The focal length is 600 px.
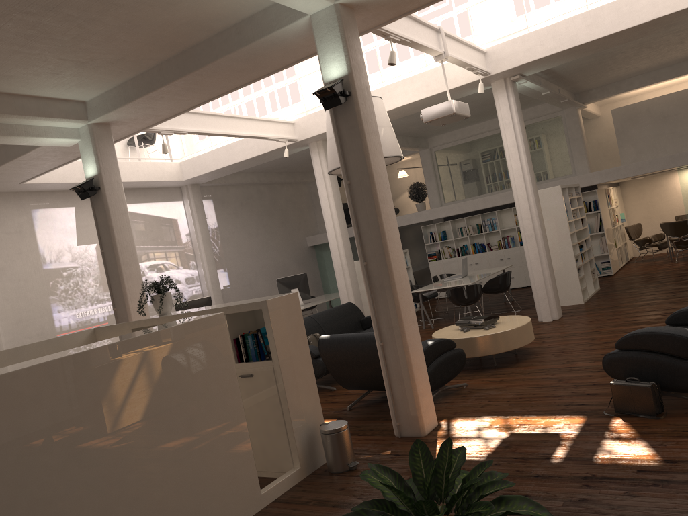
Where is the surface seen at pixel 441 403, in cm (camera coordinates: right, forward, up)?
(129, 794, -194)

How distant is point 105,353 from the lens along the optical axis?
181 inches

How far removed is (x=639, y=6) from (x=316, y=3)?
6394 millimetres

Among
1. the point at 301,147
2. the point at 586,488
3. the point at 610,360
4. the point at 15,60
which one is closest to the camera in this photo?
the point at 586,488

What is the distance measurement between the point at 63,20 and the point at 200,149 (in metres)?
10.9

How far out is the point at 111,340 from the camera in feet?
16.1

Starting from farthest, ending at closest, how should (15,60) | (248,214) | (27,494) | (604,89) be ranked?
(248,214)
(604,89)
(15,60)
(27,494)

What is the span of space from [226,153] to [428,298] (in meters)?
6.35

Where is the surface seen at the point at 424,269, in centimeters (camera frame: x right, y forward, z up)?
(338, 2491, -46)

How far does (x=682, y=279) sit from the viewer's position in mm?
13846

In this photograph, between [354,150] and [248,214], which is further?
[248,214]

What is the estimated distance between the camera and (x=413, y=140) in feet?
62.3

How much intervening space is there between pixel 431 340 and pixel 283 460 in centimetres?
274

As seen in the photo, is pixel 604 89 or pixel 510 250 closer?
pixel 604 89

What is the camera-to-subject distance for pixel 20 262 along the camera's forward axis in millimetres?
13216

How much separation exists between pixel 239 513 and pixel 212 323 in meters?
1.75

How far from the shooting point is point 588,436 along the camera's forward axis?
5.83 meters

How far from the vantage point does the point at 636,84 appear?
1639cm

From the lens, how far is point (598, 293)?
14.3 metres

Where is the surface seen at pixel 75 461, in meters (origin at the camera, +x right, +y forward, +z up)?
(-1.92, 4.26, -1.46)

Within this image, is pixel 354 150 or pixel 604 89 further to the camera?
pixel 604 89

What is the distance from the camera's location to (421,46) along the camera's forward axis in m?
8.95

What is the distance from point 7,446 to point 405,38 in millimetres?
6988
